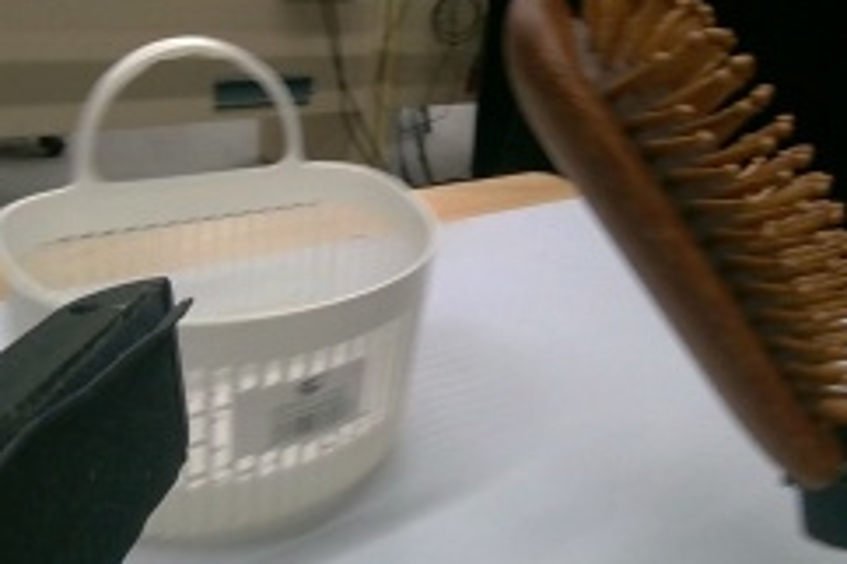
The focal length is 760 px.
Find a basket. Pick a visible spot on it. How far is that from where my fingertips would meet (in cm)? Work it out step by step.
Where the fingertips would meet: pixel (525, 309), depth: about 11.4 cm
Basket: pixel (292, 243), depth: about 34.7 cm
Ahead = object depth - fingertip depth = 34.7 - 11.4 = 23.3 cm
Right of the fingertips: about -8.6 cm
Down from the fingertips: about -1.5 cm
Distance = sqrt(ahead^2 + right^2 + down^2) = sqrt(23.3^2 + (-8.6)^2 + (-1.5)^2) = 24.9 cm
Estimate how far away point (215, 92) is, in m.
1.491
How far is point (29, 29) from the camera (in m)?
1.245
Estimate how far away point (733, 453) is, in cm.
36.1
